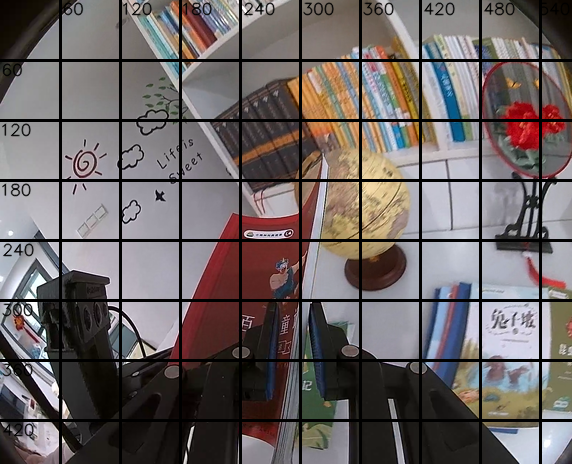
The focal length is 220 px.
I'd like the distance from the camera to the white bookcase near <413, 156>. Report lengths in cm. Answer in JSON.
{"result_cm": 36.4}

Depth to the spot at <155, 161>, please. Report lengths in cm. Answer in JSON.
{"result_cm": 142.3}

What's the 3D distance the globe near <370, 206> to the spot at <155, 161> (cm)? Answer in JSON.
{"result_cm": 166.5}

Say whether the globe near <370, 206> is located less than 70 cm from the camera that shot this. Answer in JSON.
{"result": true}

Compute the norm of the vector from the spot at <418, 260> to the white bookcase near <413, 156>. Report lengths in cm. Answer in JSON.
{"result_cm": 21.3}

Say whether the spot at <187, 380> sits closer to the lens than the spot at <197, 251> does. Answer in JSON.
{"result": true}

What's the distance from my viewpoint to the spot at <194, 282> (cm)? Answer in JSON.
{"result_cm": 158.9}

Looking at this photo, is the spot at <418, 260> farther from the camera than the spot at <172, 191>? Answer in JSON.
{"result": false}

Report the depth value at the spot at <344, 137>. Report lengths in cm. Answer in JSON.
{"result_cm": 44.4}

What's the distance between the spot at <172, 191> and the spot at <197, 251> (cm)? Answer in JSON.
{"result_cm": 51.5}

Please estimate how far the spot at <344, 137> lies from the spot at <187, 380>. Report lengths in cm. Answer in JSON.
{"result_cm": 49.1}

